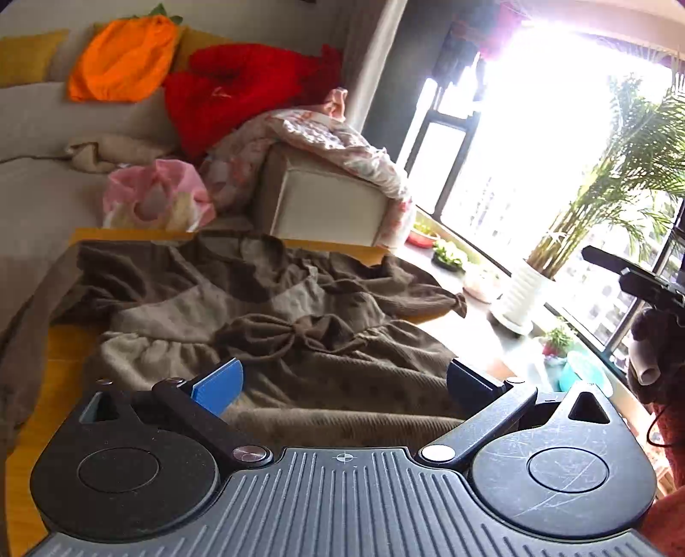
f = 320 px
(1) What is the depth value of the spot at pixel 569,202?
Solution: About 4.9 ft.
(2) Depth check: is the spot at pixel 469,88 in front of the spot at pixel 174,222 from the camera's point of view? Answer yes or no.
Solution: No
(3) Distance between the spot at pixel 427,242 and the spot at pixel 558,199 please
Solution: 3.7 ft or so.
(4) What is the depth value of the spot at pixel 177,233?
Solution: Close to 1.4 ft.
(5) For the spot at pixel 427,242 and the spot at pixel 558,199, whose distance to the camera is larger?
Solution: The spot at pixel 427,242 sits farther back.
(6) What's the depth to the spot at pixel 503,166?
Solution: Estimated at 7.6 ft.
